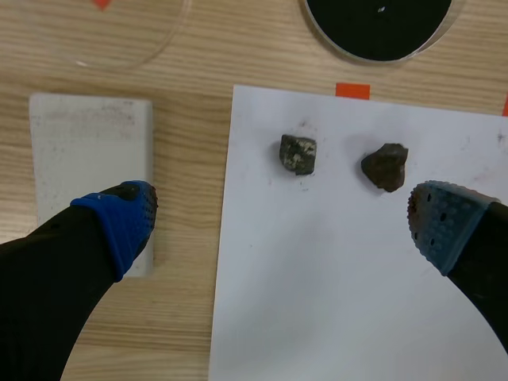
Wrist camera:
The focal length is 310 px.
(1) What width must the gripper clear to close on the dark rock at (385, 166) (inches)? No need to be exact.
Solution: About 1 inch, judging by the image.
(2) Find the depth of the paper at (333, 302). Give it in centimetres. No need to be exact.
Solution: Roughly 20 centimetres from the viewpoint.
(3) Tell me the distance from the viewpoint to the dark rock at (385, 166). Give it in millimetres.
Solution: Looks like 171 millimetres.
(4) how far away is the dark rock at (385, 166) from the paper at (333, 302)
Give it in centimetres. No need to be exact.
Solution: Around 9 centimetres, point to point.
